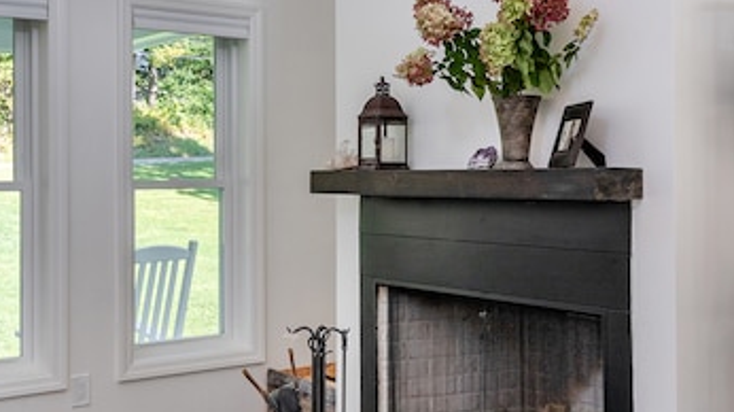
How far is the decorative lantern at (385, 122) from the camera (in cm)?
329.5
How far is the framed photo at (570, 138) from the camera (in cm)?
265.4
